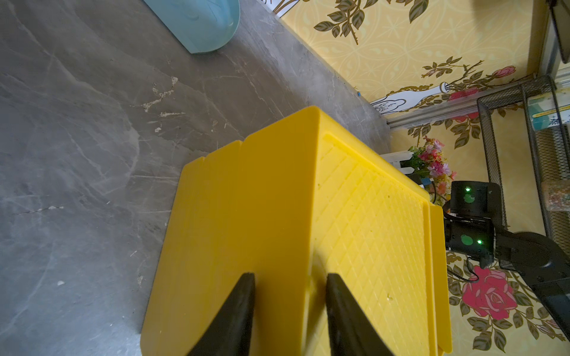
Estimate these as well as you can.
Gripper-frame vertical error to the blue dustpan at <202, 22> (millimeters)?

139 up

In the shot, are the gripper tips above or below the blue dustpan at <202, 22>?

Below.

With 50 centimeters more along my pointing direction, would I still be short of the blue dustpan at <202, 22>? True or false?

False.

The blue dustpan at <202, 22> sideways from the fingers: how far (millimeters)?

119 left

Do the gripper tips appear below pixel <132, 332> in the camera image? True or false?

False.

